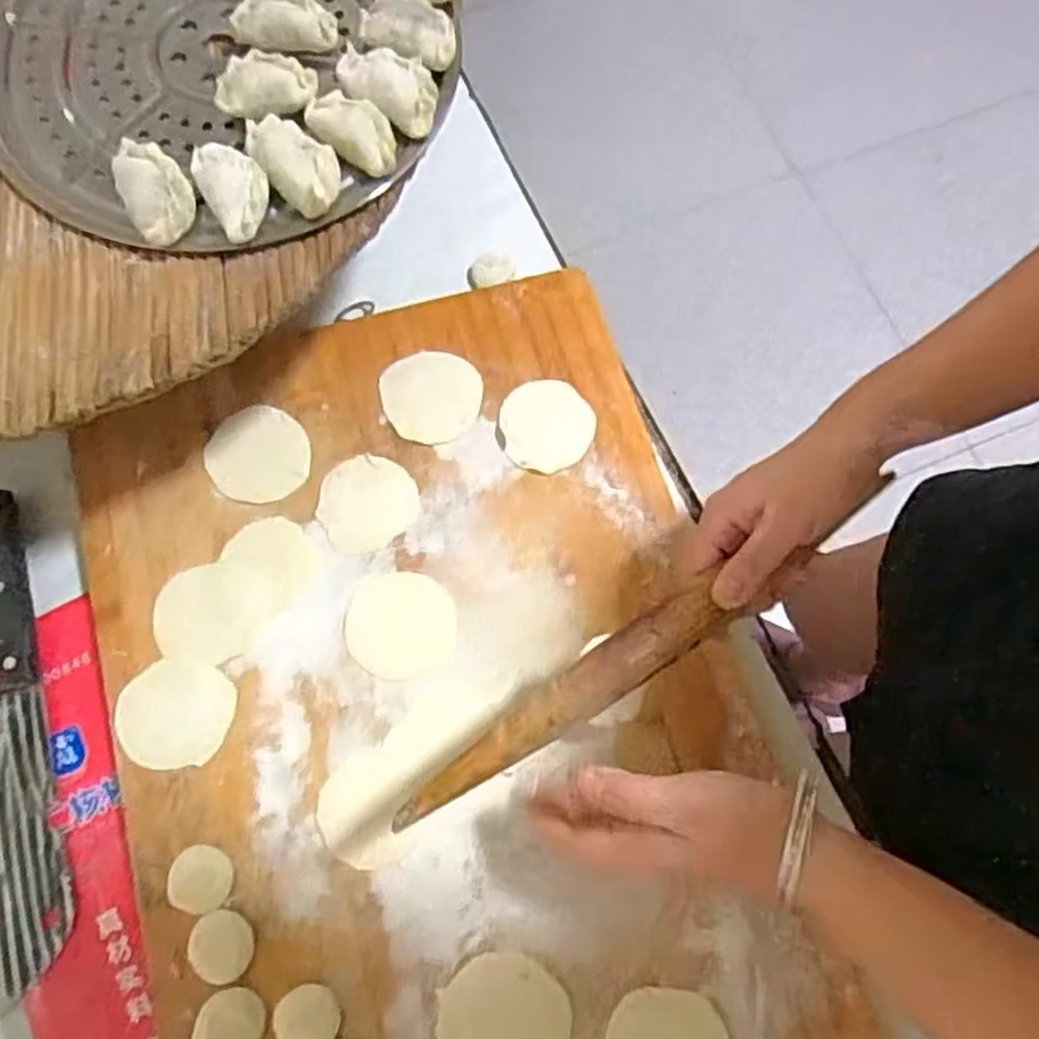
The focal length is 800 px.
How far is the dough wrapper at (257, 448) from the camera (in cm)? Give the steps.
Endpoints: (203, 453), (311, 453)
Actual span ≈ 7.2 cm
Span in the image = 311 - 203 = 108 px
Distance from the camera = focal length · actual span / span in the image = 800 · 7.2 / 108 = 53.3 cm
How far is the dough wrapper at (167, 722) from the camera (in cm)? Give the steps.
Endpoints: (113, 714), (235, 714)
Actual span ≈ 7.2 cm
Span in the image = 235 - 113 = 122 px
Distance from the camera = focal length · actual span / span in the image = 800 · 7.2 / 122 = 47.2 cm
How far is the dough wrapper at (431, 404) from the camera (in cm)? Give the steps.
Endpoints: (378, 391), (484, 391)
Actual span ≈ 7.1 cm
Span in the image = 484 - 378 = 106 px
Distance from the camera = focal length · actual span / span in the image = 800 · 7.1 / 106 = 53.6 cm
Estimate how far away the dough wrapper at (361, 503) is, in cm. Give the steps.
Endpoints: (317, 504), (420, 503)
Actual span ≈ 6.7 cm
Span in the image = √((420 - 317)² + (504 - 503)²) = 103 px
Distance from the camera = focal length · actual span / span in the image = 800 · 6.7 / 103 = 52.0 cm
